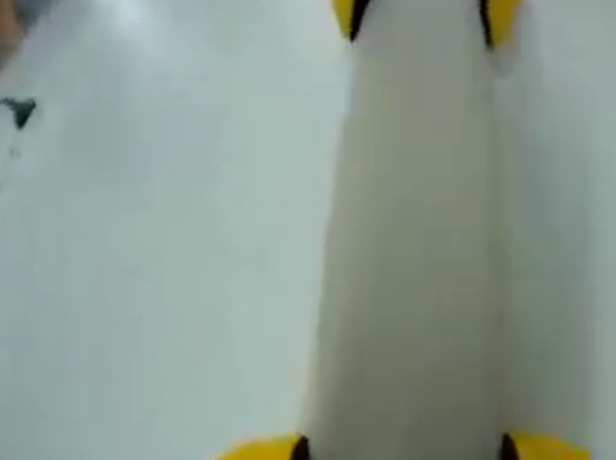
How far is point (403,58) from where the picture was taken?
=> About 6 in.
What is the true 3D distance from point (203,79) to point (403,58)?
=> About 5 in.
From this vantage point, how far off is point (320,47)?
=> About 8 in.
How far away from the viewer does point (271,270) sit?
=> About 6 in.
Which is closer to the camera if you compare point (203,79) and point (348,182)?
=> Point (348,182).
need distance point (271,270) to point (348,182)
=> About 2 in.
